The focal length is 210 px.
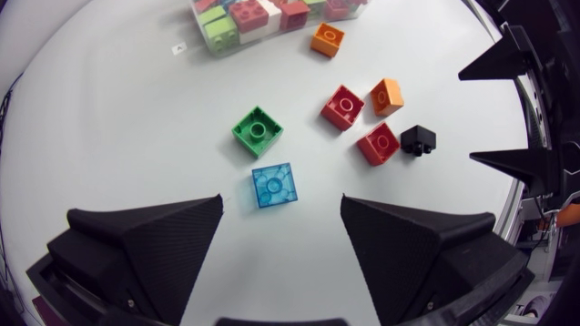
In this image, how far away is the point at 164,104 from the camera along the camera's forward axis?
0.594ft

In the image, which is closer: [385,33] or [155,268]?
[155,268]

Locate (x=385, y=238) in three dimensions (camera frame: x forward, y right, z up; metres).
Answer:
(0.068, 0.036, -0.029)

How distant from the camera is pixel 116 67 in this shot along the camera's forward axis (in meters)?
0.177

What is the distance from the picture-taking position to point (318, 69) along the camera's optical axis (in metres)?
0.213

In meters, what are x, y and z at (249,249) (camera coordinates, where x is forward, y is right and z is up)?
(0.173, -0.035, -0.079)

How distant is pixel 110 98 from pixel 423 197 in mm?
397

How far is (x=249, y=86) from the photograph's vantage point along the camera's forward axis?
19.8 centimetres

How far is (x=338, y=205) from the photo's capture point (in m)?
0.191

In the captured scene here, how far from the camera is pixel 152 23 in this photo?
19.4 centimetres

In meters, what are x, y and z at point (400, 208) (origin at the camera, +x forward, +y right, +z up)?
(0.069, 0.042, -0.018)

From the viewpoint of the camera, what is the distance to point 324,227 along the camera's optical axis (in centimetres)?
18.6

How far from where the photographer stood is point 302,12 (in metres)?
0.186

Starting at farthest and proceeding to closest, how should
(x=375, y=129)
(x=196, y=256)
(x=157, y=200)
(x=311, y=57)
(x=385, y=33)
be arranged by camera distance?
(x=385, y=33) > (x=311, y=57) > (x=375, y=129) > (x=157, y=200) > (x=196, y=256)

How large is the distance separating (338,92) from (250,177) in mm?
117

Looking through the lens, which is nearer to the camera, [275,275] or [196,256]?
[196,256]

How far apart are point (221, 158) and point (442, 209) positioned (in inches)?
10.70

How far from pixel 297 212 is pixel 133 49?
289 millimetres

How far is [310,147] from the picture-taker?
19.6cm

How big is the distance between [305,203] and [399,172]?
0.112 metres

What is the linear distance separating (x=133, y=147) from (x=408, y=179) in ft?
0.989

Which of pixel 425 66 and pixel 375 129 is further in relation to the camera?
pixel 425 66

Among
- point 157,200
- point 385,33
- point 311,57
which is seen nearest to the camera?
point 157,200
